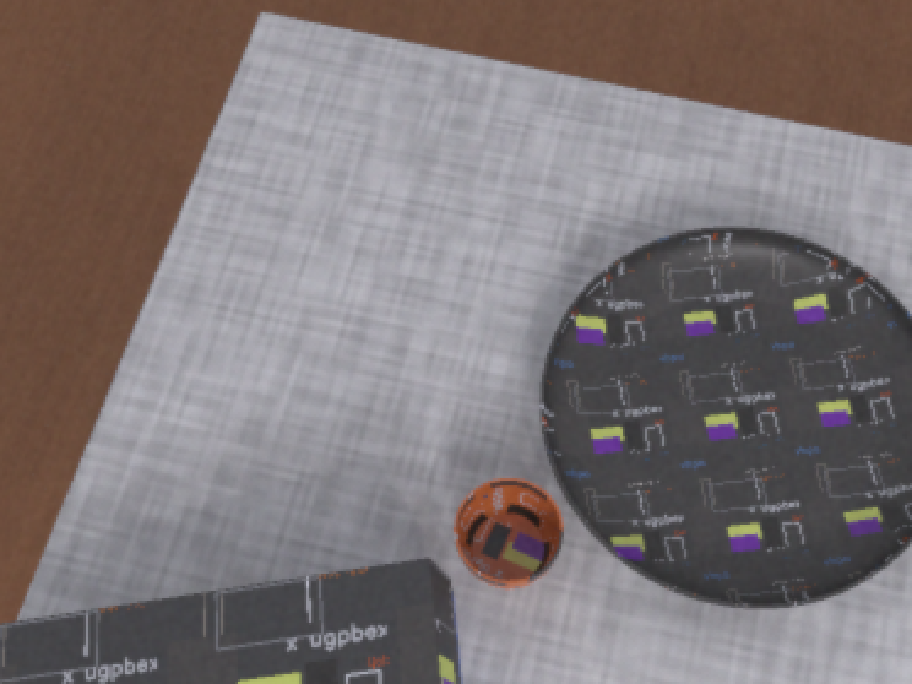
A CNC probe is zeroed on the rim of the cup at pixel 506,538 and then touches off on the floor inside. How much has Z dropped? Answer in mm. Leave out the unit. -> 28
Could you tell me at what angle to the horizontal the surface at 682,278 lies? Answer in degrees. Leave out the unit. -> 23
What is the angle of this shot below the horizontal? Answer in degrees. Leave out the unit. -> 64
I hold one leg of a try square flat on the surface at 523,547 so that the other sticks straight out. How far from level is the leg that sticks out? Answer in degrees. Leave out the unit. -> 90
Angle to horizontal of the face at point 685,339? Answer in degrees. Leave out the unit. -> 0
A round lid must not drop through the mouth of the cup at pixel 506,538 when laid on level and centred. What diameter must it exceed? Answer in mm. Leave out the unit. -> 43
